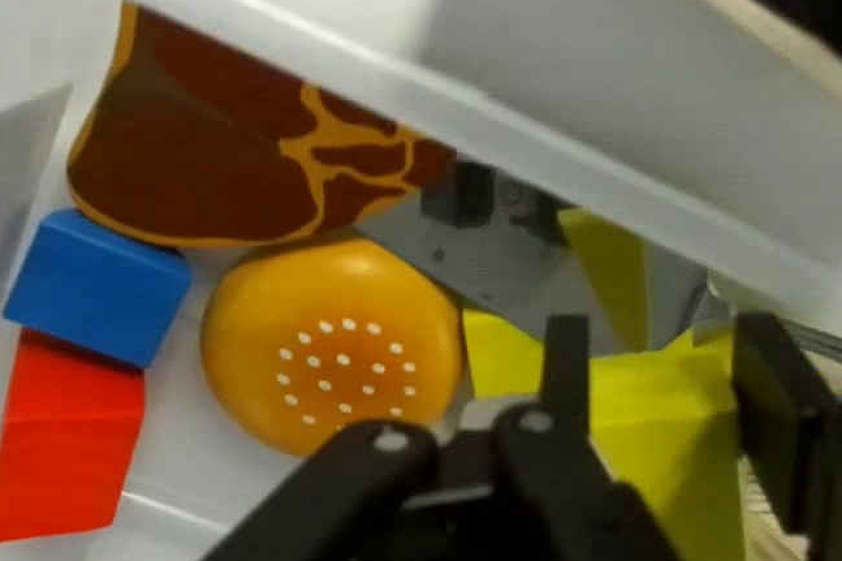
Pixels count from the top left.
The camera depth at the yellow block @ (676, 437) is 16.2 cm.
The camera depth at the blue block @ (99, 290) is 23.0 cm.
The camera depth at the red block @ (67, 437) is 23.4 cm.
The real-world width of the blue block @ (99, 290) is close to 3.6 cm.
